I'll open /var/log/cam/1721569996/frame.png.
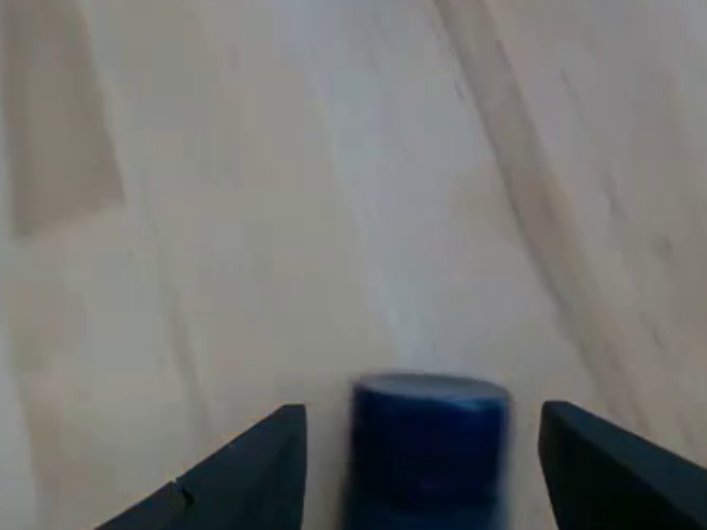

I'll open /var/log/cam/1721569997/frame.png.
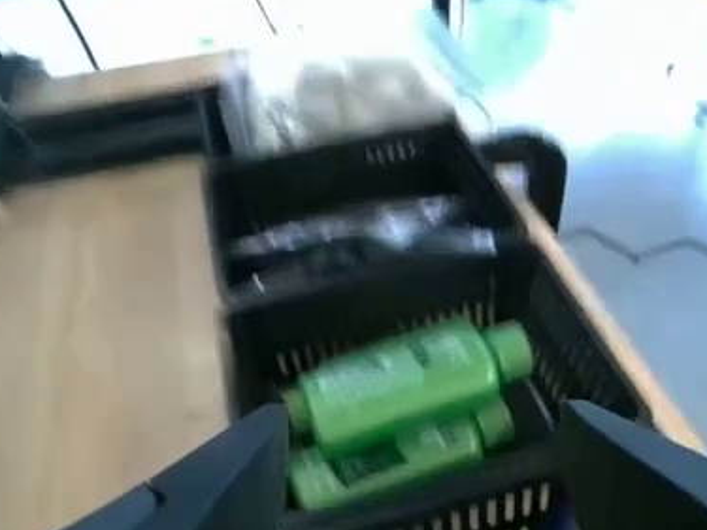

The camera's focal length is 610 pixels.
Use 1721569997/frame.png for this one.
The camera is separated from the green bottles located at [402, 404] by 24.5 centimetres.
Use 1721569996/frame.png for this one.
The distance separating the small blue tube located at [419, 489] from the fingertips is 1.2 centimetres.
